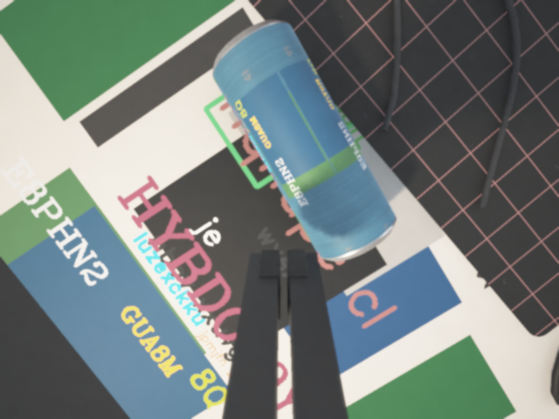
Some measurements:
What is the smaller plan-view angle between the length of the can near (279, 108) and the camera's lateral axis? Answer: 59°
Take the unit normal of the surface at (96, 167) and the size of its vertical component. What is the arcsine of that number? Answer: 90°
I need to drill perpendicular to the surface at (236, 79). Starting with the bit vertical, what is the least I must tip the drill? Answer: 38°
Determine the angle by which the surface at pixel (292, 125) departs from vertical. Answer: 83°
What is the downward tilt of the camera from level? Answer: 82°
